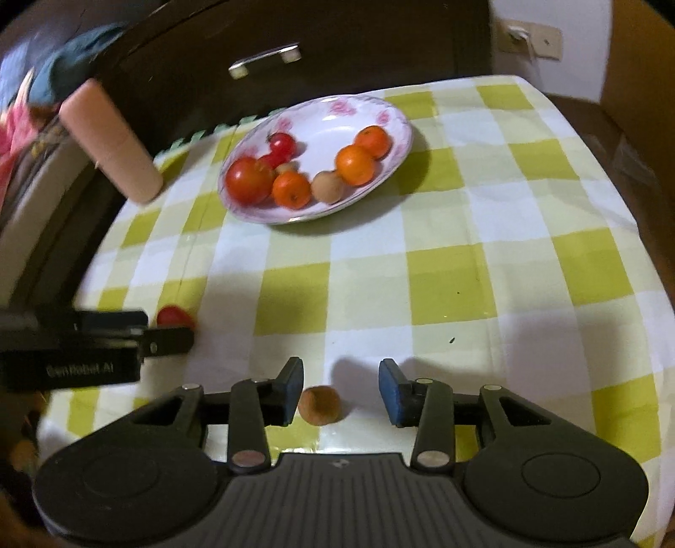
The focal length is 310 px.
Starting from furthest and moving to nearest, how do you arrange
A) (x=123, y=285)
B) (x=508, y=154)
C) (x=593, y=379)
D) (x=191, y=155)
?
(x=191, y=155), (x=123, y=285), (x=508, y=154), (x=593, y=379)

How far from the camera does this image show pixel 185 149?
0.394m

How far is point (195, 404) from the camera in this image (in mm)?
75

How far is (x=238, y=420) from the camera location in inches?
2.77

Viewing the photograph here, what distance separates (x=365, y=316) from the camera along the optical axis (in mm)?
206

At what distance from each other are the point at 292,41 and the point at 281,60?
0.098 feet

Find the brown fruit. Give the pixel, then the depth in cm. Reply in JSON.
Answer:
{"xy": [319, 404], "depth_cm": 16.3}

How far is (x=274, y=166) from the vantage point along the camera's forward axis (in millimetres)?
274

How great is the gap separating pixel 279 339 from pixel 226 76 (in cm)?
35.6

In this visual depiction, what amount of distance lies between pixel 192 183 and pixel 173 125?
0.159 metres

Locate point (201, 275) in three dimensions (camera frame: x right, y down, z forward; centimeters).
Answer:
(-12.5, -1.5, 26.2)

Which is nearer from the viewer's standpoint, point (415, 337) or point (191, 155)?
point (415, 337)

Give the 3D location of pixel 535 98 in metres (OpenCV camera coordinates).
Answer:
(0.223, -0.223, 0.256)

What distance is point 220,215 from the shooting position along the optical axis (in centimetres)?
29.5

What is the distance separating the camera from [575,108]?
559 millimetres

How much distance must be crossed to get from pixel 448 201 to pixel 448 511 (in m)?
0.229

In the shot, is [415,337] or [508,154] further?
[508,154]

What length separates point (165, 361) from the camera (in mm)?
227
